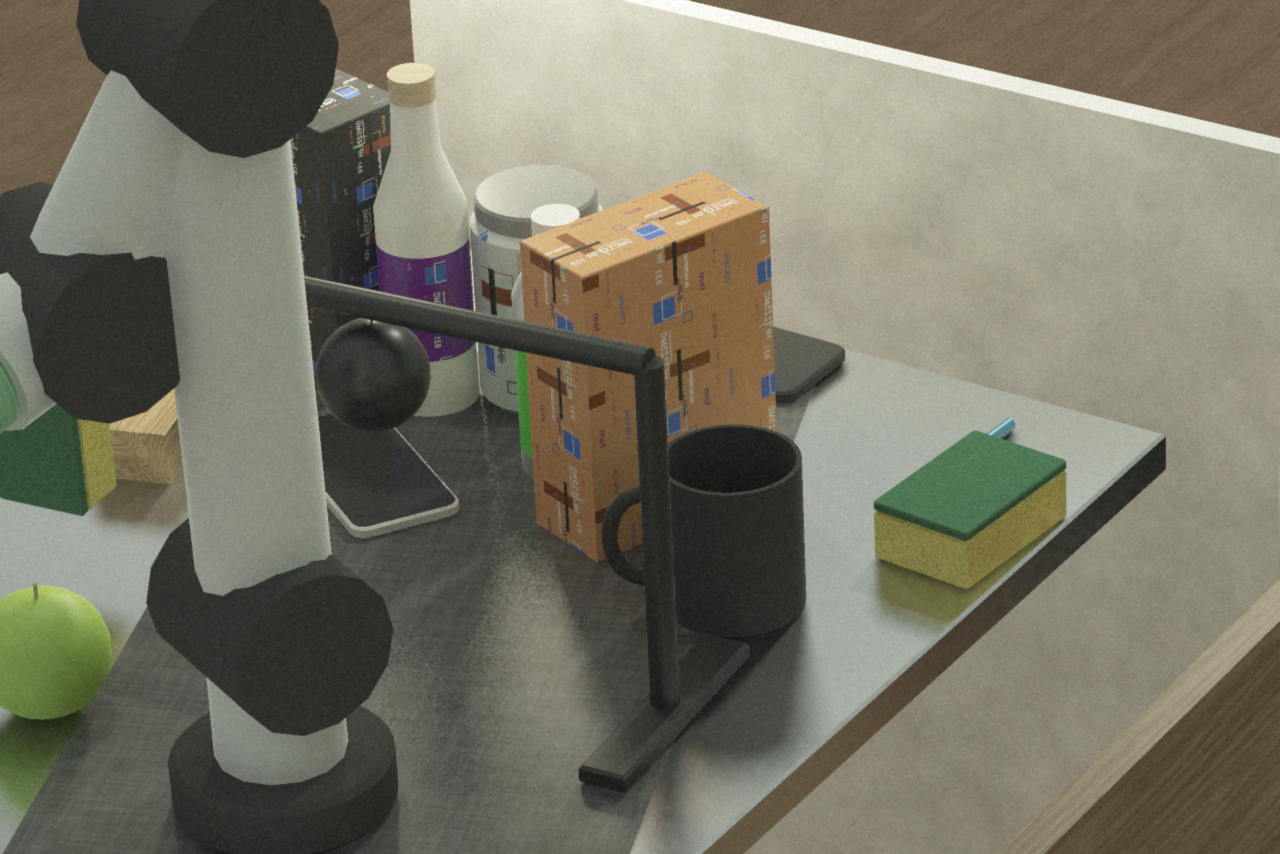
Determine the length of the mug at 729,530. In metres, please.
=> 0.13
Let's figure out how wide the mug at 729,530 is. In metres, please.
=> 0.08
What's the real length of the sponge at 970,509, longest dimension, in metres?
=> 0.12
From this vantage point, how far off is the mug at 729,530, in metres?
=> 3.01
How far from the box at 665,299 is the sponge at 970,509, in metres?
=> 0.22
